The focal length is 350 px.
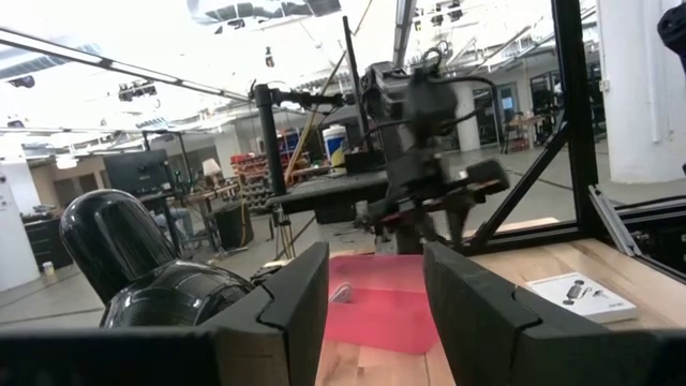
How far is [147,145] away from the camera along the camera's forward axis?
14.647ft

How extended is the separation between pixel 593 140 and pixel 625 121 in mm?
3443

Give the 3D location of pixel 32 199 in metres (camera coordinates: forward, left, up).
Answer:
(4.007, 3.657, -0.043)

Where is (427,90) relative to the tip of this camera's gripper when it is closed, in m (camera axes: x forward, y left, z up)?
(0.307, -0.087, 0.146)

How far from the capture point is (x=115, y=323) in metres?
0.231

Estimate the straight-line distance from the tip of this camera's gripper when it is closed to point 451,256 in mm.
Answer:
25

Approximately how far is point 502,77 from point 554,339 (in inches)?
206.63

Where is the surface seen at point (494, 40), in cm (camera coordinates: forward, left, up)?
(452.3, -195.0, 204.8)

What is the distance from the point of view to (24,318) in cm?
287.1

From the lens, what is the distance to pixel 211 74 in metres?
4.236

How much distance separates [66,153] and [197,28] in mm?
2298

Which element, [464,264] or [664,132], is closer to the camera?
[464,264]

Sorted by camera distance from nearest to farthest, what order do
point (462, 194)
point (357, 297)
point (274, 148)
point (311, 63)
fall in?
point (462, 194) → point (357, 297) → point (274, 148) → point (311, 63)

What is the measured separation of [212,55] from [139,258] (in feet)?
14.739

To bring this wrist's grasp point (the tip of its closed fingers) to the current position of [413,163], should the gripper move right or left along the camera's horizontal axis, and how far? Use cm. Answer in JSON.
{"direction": "right", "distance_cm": 7.5}

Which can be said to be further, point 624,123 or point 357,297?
point 624,123

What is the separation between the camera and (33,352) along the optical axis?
0.035 m

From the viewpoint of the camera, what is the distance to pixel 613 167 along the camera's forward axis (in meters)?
3.428

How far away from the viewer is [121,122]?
14.629ft

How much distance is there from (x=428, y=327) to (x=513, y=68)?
16.444 feet

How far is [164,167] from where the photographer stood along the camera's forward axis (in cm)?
377.9

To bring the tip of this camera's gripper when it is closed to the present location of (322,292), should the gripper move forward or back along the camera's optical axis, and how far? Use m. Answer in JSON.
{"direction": "back", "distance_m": 0.022}

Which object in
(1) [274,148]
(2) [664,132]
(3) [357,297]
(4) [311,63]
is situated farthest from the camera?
(4) [311,63]

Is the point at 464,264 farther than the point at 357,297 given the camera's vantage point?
No

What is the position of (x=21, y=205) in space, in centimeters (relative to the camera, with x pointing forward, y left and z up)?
(391.0, 369.0, -10.3)

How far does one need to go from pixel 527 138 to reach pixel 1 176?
6.343m

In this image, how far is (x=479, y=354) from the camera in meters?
0.072
